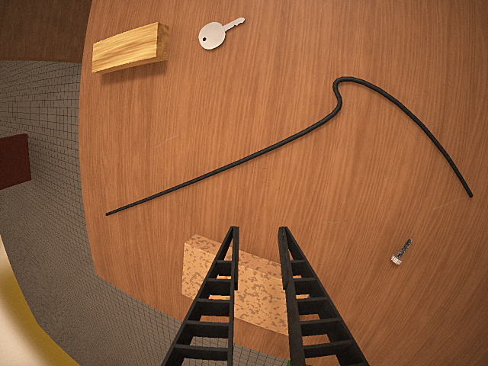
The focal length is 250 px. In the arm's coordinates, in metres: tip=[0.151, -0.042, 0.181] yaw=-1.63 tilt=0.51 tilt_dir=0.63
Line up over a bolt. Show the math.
Bolt: pixel (400, 253)
Where the gripper would land: (287, 187)
Offset right in the image: about 0.119 m
Offset up in the image: about -0.049 m
Image right, in the arm's axes = (cos(yaw), sin(yaw)) = (cos(-1.63), sin(-1.63)) = (-0.059, -0.998)
Image up, in the arm's axes = (-sin(yaw), cos(yaw)) = (0.998, -0.059)
Move = offset right * image right + offset up * image up = 0.119 * (-0.059, -0.998) + (-0.049) * (0.998, -0.059) = (-0.056, -0.116) m
New position = tip + move = (0.151, -0.042) + (-0.056, -0.116) = (0.095, -0.158) m
Distance to move = sqrt((-0.056)^2 + (-0.116)^2) = 0.129 m
Lined up to begin with (within 0.02 m)? 0.129 >= 0.02, so no
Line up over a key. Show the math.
Key: pixel (216, 33)
Where the gripper would land: (287, 187)
Offset right in the image: about -0.071 m
Offset up in the image: about 0.145 m
Image right, in the arm's axes = (cos(yaw), sin(yaw)) = (cos(-1.63), sin(-1.63)) = (-0.059, -0.998)
Image up, in the arm's axes = (-sin(yaw), cos(yaw)) = (0.998, -0.059)
Move = offset right * image right + offset up * image up = -0.071 * (-0.059, -0.998) + 0.145 * (0.998, -0.059) = (0.149, 0.062) m
New position = tip + move = (0.151, -0.042) + (0.149, 0.062) = (0.300, 0.020) m
Distance to move = sqrt(0.149^2 + 0.062^2) = 0.161 m
Lined up to begin with (within 0.02 m)? 0.161 >= 0.02, so no
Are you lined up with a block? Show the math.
Block: pixel (131, 49)
Where the gripper would land: (287, 187)
Offset right in the image: about -0.166 m
Offset up in the image: about 0.140 m
Image right, in the arm's axes = (cos(yaw), sin(yaw)) = (cos(-1.63), sin(-1.63)) = (-0.059, -0.998)
Image up, in the arm's axes = (-sin(yaw), cos(yaw)) = (0.998, -0.059)
Move = offset right * image right + offset up * image up = -0.166 * (-0.059, -0.998) + 0.140 * (0.998, -0.059) = (0.150, 0.157) m
New position = tip + move = (0.151, -0.042) + (0.150, 0.157) = (0.301, 0.115) m
Distance to move = sqrt(0.150^2 + 0.157^2) = 0.217 m
Lined up (within 0.02 m)? 0.217 >= 0.02, so no
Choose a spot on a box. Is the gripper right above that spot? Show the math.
Box: pixel (253, 284)
Where the gripper would land: (287, 187)
Offset right in the image: about -0.020 m
Offset up in the image: about -0.096 m
Image right, in the arm's axes = (cos(yaw), sin(yaw)) = (cos(-1.63), sin(-1.63)) = (-0.059, -0.998)
Image up, in the arm's axes = (-sin(yaw), cos(yaw)) = (0.998, -0.059)
Move = offset right * image right + offset up * image up = -0.020 * (-0.059, -0.998) + (-0.096) * (0.998, -0.059) = (-0.095, 0.026) m
New position = tip + move = (0.151, -0.042) + (-0.095, 0.026) = (0.056, -0.016) m
Distance to move = sqrt((-0.095)^2 + 0.026^2) = 0.098 m
Lined up (within 0.02 m)? 0.098 >= 0.02, so no
